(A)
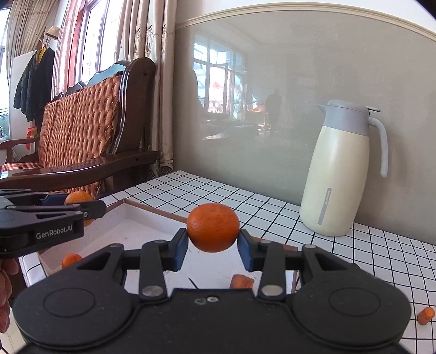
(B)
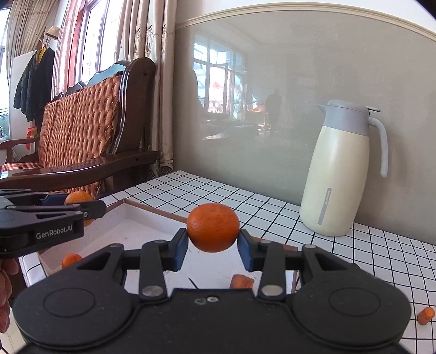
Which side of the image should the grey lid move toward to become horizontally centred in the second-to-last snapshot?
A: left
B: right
A
